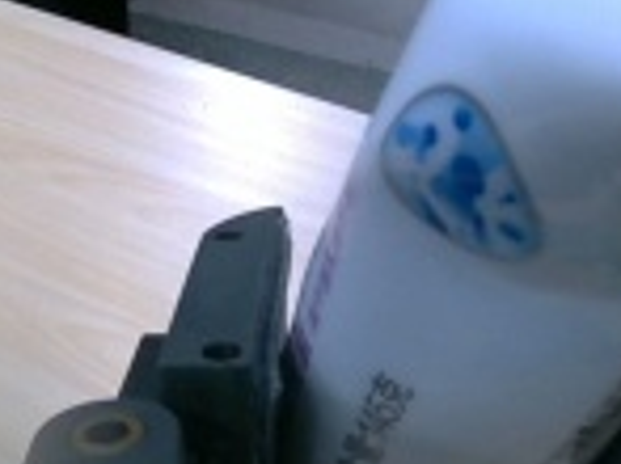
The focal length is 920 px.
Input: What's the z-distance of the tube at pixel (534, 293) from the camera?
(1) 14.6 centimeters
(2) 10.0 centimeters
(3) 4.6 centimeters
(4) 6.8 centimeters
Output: 4
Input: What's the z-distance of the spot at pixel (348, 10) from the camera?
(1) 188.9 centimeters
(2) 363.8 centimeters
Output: 1
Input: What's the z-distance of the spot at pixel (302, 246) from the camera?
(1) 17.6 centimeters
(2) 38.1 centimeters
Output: 2
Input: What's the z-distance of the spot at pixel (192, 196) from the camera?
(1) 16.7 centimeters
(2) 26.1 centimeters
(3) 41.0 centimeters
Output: 3
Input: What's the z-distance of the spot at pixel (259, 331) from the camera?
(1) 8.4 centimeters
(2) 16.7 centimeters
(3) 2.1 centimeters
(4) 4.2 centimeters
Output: 1
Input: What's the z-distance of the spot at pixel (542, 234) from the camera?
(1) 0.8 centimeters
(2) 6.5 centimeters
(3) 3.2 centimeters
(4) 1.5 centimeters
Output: 2
